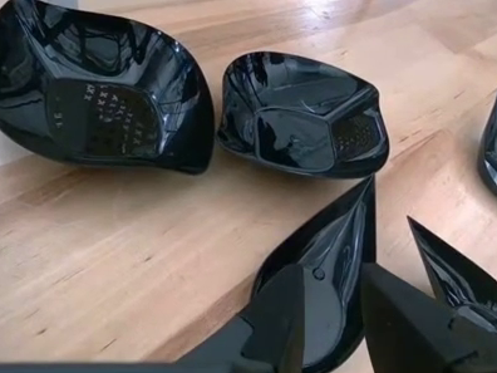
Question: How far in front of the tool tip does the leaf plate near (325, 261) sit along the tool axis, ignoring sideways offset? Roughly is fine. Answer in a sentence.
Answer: The leaf plate near (325, 261) lies ahead of the gripper tips, along the gripper axis, by 6 centimetres.

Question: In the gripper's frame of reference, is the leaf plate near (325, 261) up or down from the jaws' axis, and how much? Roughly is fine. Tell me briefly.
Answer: It's 2 centimetres down.

